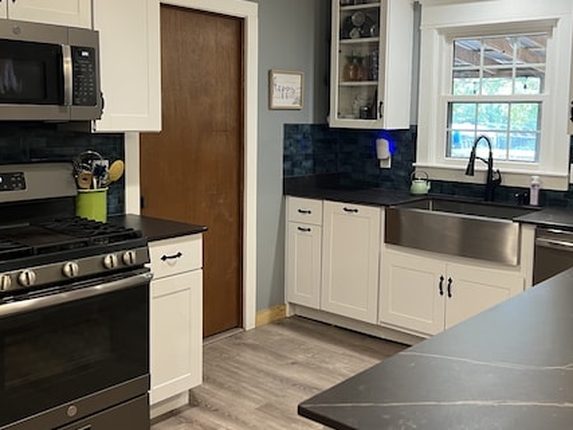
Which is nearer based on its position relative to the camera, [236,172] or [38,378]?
[38,378]

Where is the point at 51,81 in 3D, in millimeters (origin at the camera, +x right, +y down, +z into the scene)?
(-966, -551, 2688)

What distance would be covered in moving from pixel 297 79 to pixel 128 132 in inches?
59.4

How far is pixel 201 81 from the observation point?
3830mm

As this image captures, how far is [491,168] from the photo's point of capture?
3.99 metres

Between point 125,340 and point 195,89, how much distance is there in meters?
1.67

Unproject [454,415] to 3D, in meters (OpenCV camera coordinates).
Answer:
(0.31, 0.36, 1.19)

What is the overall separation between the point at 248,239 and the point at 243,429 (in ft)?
4.76

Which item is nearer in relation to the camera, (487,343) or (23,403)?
(487,343)

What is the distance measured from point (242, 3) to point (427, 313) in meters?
2.18

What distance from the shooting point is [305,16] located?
4.38m

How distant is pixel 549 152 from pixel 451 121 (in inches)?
28.1

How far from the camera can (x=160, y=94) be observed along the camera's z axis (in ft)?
10.6

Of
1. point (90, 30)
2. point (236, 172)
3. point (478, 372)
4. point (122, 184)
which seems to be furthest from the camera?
point (236, 172)

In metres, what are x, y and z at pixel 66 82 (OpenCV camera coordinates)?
(-0.91, -0.55, 2.69)

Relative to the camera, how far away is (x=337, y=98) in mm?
4417

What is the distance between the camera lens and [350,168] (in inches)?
187

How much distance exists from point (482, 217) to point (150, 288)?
1.90 meters

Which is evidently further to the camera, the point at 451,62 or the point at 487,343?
the point at 451,62

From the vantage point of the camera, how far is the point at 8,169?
280 centimetres

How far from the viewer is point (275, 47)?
4.21m

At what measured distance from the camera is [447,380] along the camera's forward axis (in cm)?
134

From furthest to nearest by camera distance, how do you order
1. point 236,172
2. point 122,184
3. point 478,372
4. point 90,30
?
1. point 236,172
2. point 122,184
3. point 90,30
4. point 478,372
